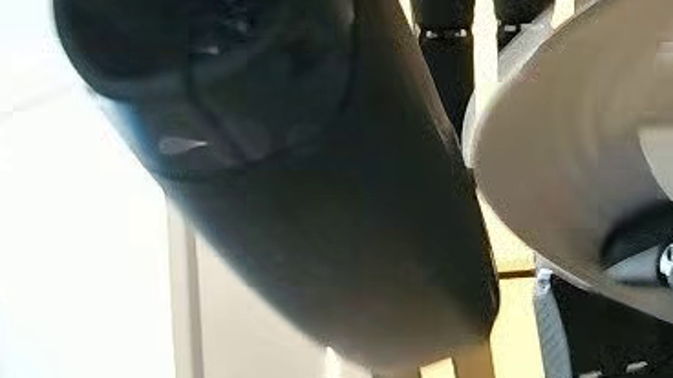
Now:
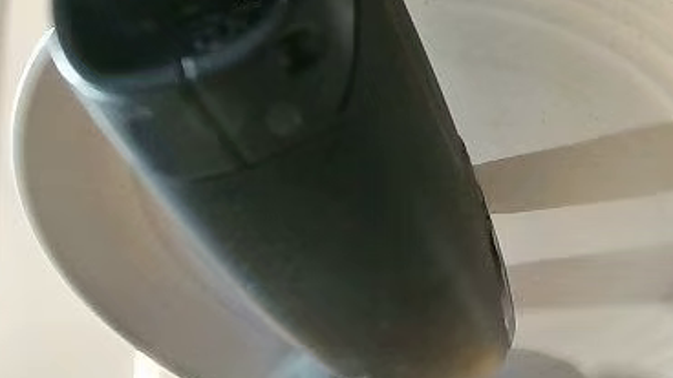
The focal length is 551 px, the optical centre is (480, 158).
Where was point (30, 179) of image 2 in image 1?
hidden
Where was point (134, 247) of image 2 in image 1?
hidden
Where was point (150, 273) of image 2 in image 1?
hidden
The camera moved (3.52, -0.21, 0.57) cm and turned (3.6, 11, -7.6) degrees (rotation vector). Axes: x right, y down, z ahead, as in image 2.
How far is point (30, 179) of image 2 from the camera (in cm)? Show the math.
Same point in image 1: hidden, so can't triangulate
Depth ≈ 11.3 cm
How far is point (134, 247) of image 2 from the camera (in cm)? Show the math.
Same point in image 1: hidden, so can't triangulate
Depth ≈ 14.2 cm
